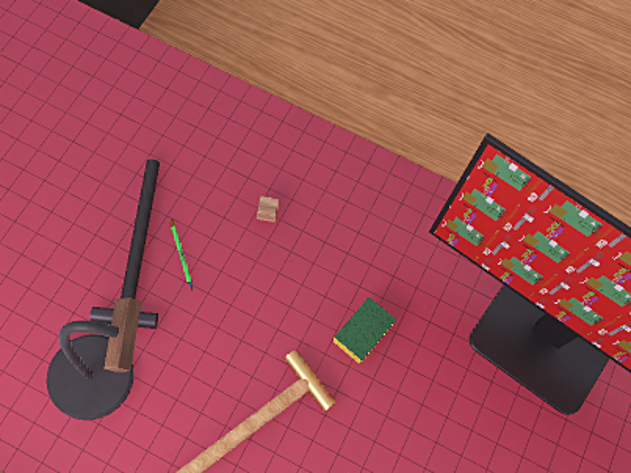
- camera range to the monitor near (617, 306): 1.08 metres
- Euclidean distance the sponge near (364, 329) to the monitor near (617, 306): 0.41 metres
- line length the hammer near (256, 420) to point (501, 309): 0.47 metres
